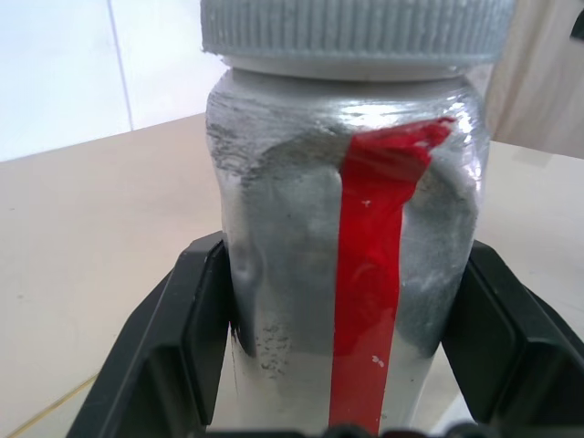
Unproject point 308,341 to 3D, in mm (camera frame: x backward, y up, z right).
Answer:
(-70, -23, 3)

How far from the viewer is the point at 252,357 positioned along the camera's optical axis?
0.260 feet

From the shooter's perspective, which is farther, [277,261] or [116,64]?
[116,64]

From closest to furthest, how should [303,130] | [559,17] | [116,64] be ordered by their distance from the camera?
[303,130] → [116,64] → [559,17]

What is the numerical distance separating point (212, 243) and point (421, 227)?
0.146 ft

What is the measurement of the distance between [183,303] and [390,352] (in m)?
0.04

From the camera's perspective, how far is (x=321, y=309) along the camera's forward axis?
0.215 ft

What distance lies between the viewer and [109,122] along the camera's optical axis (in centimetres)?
60.2

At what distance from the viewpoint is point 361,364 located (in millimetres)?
70

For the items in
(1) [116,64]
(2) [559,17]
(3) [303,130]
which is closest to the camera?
(3) [303,130]

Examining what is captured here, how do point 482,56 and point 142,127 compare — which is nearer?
point 482,56

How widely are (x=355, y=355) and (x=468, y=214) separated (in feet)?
0.11

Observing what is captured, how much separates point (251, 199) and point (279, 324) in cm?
2.5

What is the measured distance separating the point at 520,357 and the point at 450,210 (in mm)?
28

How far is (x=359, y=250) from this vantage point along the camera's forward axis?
0.197 ft

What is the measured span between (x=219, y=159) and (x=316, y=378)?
4.8 centimetres

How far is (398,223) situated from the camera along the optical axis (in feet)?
0.20

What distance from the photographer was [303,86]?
0.188ft

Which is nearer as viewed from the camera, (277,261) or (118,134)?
(277,261)

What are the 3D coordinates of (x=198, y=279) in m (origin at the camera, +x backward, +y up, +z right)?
(-0.071, -0.012, -0.018)

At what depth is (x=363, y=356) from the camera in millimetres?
70

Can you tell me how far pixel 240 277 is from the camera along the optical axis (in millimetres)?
72

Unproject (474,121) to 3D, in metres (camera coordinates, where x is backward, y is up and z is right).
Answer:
(-0.061, 0.017, 0.031)
